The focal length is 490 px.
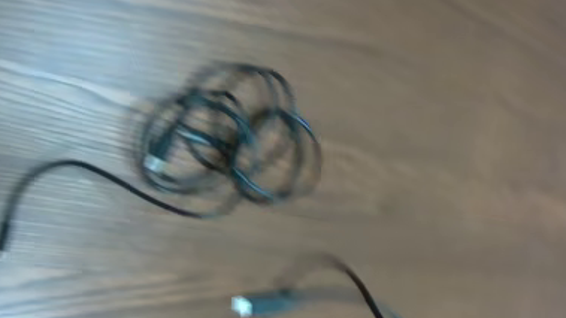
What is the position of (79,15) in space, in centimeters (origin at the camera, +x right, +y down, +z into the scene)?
(-16.8, -11.8, 39.3)

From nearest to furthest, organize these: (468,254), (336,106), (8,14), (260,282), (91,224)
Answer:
1. (8,14)
2. (91,224)
3. (260,282)
4. (336,106)
5. (468,254)

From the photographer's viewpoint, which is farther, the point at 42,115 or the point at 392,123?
the point at 392,123

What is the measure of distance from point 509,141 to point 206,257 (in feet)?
1.649

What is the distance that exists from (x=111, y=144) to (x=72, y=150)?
0.034 meters

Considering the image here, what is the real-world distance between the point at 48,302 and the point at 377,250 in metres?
0.392

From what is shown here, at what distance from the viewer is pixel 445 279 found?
70.5cm

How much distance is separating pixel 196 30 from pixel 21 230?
23.6 cm

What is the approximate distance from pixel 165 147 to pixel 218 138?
5.7 centimetres

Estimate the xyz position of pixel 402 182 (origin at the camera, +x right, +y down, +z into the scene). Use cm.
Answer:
(14.8, 3.1, 63.3)

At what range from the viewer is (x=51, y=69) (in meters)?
0.383

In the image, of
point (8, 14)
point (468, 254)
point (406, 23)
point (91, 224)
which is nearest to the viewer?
point (8, 14)

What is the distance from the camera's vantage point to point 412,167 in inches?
25.20

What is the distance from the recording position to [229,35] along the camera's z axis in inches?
18.64

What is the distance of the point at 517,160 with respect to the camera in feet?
2.519

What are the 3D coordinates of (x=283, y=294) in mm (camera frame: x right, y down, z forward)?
(-1, 154, 543)

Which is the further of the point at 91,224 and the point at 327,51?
the point at 327,51

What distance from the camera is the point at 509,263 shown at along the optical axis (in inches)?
31.20

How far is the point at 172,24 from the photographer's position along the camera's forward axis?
440mm

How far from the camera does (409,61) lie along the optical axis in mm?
616

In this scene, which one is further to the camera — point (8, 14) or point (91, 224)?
point (91, 224)

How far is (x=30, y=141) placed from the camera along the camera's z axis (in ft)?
1.242

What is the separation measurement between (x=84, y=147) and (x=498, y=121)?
57.5cm
